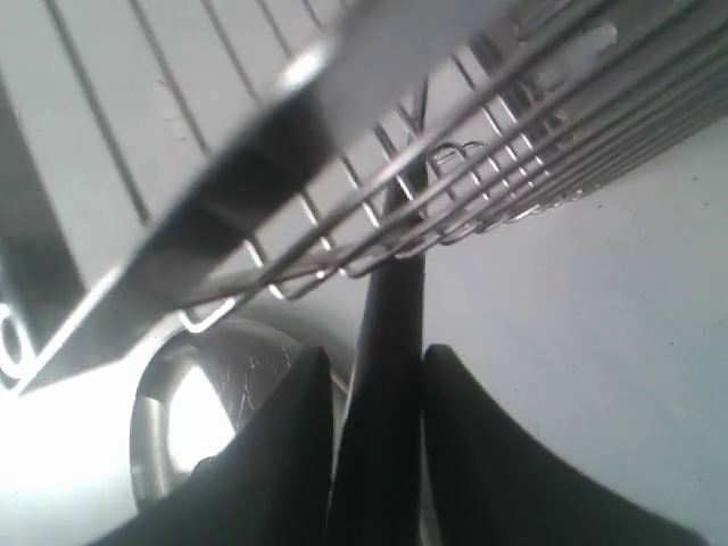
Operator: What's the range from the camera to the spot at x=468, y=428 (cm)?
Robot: about 8.5 cm
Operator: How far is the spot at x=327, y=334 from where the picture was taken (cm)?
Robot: about 31.7 cm
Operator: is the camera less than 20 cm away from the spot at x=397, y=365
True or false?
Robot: true
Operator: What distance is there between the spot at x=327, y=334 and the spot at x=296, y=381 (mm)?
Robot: about 217 mm
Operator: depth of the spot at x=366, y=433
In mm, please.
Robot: about 100 mm
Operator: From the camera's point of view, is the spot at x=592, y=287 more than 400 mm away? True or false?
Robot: false
